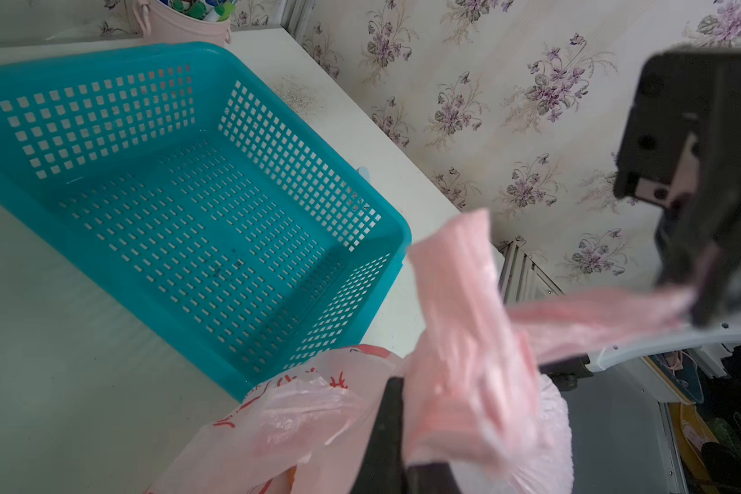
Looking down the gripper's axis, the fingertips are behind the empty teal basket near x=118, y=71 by 10.6 inches.
